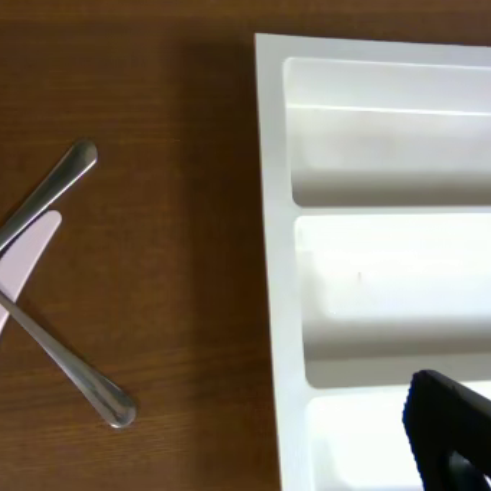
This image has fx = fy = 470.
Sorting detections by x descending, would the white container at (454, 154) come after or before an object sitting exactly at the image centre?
before

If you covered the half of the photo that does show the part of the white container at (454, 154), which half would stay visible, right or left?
left

